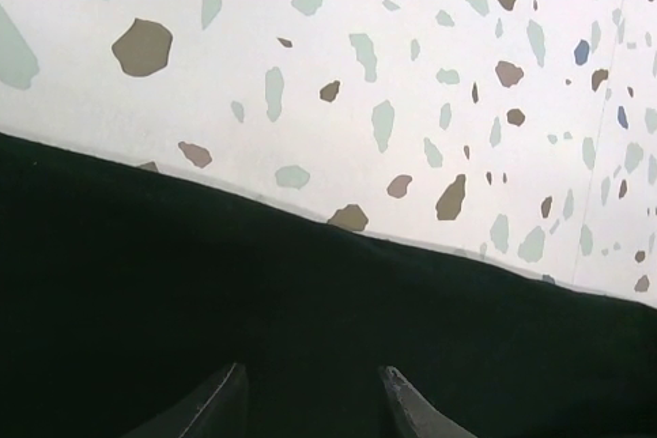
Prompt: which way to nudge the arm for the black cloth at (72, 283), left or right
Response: left

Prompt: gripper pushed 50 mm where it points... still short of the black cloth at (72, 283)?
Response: no

